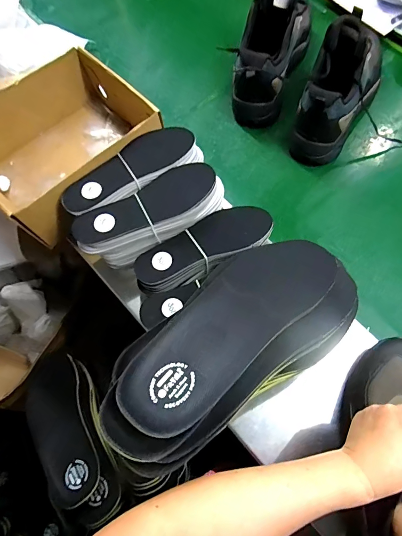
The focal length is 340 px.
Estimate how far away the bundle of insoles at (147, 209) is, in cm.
51.4
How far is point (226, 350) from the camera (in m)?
0.36
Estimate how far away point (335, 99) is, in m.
0.57
